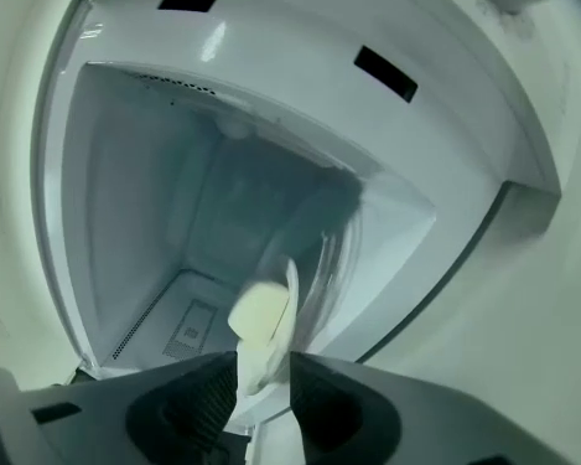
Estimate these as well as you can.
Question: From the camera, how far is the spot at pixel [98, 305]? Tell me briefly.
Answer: 111 mm.

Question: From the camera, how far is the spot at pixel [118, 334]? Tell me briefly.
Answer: 152 mm.

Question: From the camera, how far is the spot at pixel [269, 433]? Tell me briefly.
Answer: 149 mm.

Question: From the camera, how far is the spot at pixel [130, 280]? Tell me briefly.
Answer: 180 mm.

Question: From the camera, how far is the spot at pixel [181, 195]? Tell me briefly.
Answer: 276 mm.

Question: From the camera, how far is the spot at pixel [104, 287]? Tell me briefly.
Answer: 122 mm.

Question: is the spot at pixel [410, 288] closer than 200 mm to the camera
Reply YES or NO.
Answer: YES

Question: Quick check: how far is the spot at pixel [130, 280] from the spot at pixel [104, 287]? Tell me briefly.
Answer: The distance is about 65 mm.

